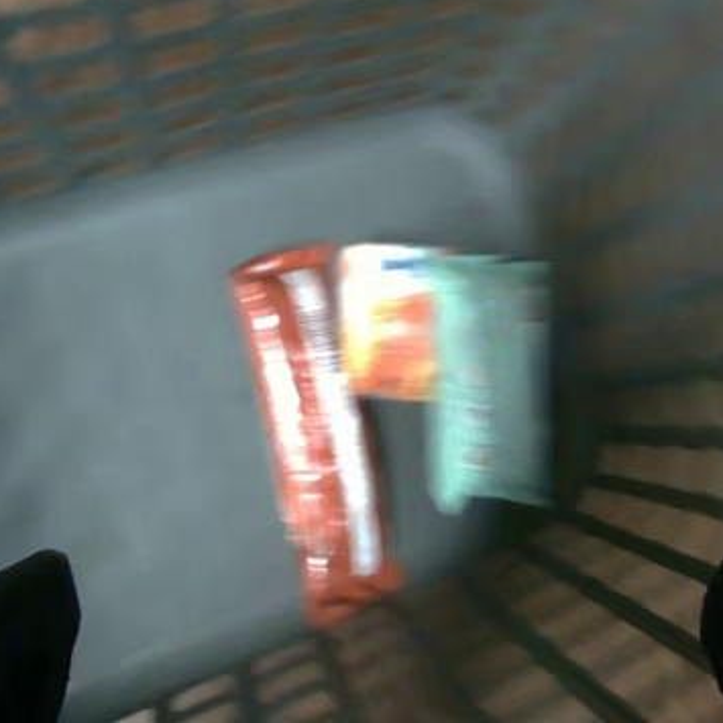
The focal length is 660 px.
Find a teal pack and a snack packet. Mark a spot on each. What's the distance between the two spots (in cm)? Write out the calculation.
Teal pack: at (491, 292), depth ≈ 32.1 cm
Snack packet: at (328, 479), depth ≈ 31.8 cm
Gap across the image ≈ 12.0 cm
Depth gap = 32.1 − 31.8 = 0.3 cm
Distance = √(gap across the image² + depth gap²) = √(12.0² + 0.3²) = 12.0 cm
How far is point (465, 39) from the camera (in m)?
0.29
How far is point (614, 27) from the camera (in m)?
0.28
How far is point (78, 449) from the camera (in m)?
0.30
